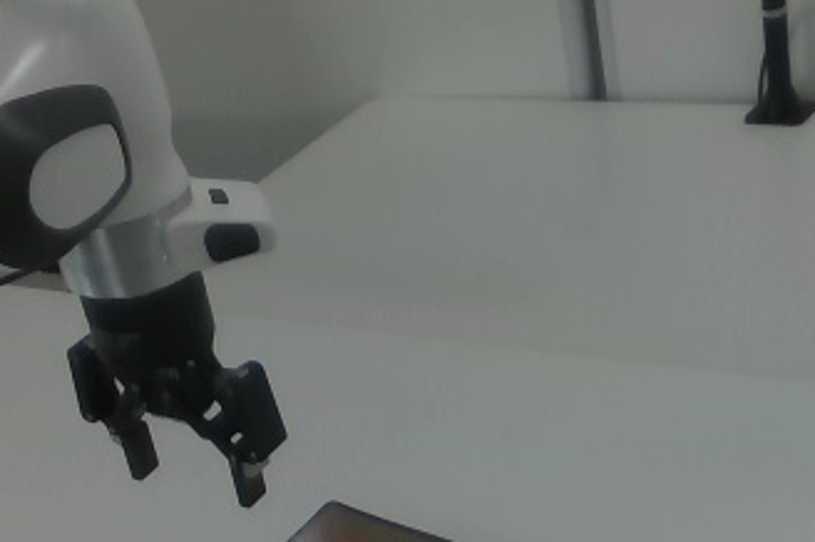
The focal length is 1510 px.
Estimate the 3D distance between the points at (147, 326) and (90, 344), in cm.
9.7
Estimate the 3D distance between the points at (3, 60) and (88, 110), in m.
0.048
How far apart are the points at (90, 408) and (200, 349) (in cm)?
12.0
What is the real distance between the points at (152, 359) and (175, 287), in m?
0.046
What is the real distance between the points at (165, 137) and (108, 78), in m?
0.061
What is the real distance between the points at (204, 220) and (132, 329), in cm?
8.1
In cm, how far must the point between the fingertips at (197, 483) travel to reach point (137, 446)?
4.9
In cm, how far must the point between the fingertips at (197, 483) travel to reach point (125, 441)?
5.5
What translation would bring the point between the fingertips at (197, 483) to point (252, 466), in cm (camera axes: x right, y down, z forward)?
4.3, -1.3, -4.7
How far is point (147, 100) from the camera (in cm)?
84.1
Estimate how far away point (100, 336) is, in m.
0.918
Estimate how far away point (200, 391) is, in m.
0.941
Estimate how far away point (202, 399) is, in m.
0.946
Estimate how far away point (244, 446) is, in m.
0.948
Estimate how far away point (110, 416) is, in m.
1.001
